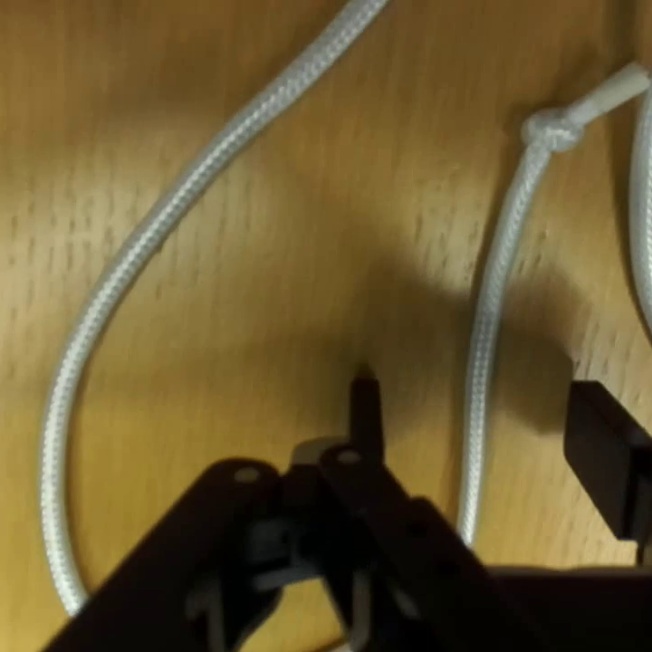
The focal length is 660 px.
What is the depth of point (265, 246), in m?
0.155
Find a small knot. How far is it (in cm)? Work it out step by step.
Position in the image: (553, 129)
Edges: (524, 123), (581, 136)
Apparent span = sqrt((581 - 524)**2 + (136 - 123)**2) = 58 px
True span ~ 1.4 cm
Distance from the camera = focal length * true span / apparent span = 660 * 1.4 / 58 = 15.9 cm
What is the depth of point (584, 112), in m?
0.153
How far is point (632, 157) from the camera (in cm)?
15.6
